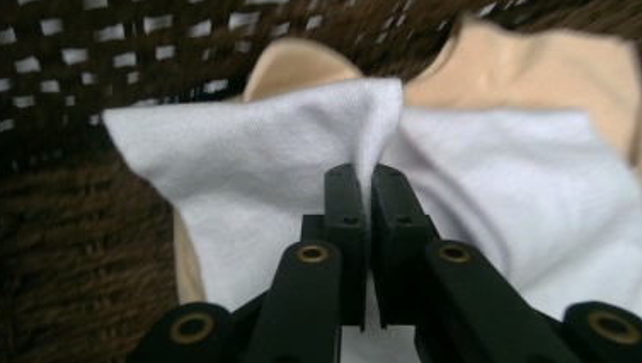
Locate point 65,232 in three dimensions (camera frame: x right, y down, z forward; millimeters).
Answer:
(-103, 20, 149)

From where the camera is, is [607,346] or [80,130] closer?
[607,346]

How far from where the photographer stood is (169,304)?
0.145 metres

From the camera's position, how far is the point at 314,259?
0.070 metres

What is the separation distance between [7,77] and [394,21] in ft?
0.486

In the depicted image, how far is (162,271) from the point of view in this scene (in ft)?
0.487

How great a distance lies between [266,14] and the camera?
0.133 m

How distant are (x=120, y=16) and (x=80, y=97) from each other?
0.041 m

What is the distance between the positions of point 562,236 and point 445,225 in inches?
1.63

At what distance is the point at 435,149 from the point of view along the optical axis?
0.436ft

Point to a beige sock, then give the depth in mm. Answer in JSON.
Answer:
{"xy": [533, 67], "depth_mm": 181}

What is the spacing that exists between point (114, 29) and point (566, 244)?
6.56 inches

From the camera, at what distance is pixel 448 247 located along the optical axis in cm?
7.4

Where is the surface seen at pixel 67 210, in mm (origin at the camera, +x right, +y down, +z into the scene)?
(-104, 12, 151)

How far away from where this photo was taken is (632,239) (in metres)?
0.143

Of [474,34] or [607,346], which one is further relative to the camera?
[474,34]

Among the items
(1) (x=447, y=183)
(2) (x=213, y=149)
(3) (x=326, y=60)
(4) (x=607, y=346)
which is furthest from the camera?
(3) (x=326, y=60)

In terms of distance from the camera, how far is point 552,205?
127 millimetres
